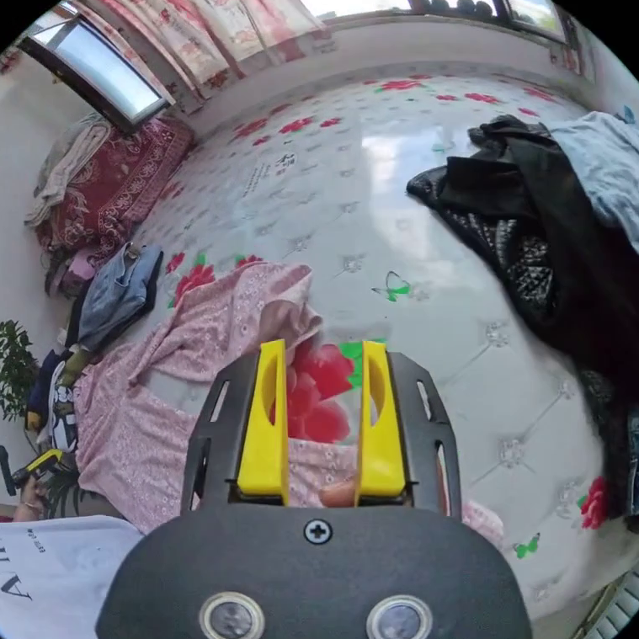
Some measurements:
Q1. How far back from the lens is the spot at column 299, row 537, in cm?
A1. 3.7

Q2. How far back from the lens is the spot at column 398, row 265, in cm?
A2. 34.6

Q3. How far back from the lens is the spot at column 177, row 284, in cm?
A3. 56.1

